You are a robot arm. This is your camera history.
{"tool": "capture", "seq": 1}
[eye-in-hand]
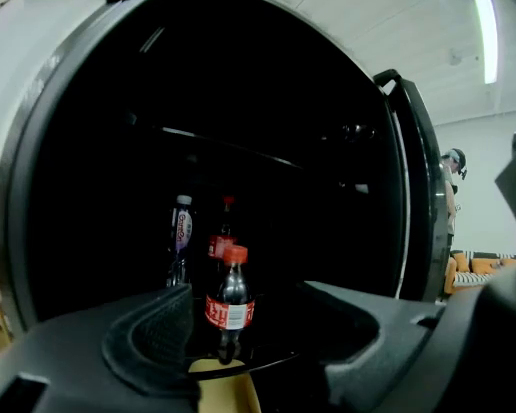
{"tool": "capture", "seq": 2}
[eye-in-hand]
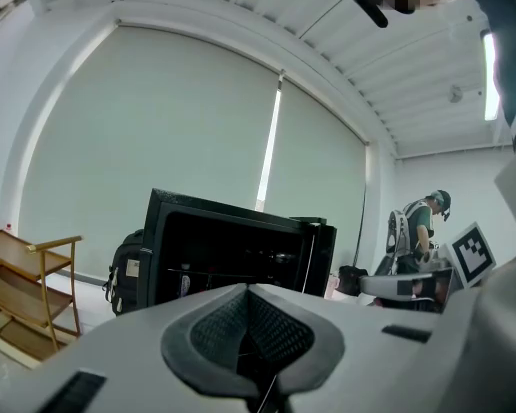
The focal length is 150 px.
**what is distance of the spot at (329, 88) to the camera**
Maybe 1.510 m.

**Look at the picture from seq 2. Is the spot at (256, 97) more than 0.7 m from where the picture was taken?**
Yes

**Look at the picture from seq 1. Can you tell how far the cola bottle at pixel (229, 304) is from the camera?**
Close to 0.151 m.

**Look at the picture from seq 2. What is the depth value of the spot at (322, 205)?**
Somewhere near 1.574 m.

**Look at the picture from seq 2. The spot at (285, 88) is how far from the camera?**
I'd estimate 1.391 m.

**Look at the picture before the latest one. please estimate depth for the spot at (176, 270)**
It's roughly 0.272 m from the lens.

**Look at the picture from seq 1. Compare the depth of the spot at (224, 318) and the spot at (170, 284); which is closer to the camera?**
The spot at (224, 318) is closer.

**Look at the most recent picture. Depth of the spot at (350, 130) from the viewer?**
Close to 2.005 m.

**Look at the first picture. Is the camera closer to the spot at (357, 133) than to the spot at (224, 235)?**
Yes

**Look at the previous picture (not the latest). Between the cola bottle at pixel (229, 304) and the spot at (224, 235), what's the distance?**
0.153 m

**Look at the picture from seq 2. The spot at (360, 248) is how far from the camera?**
I'd say 2.000 m.

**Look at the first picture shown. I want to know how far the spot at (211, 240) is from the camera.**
0.287 m or so.

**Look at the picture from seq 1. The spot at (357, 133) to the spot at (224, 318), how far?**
~0.311 m

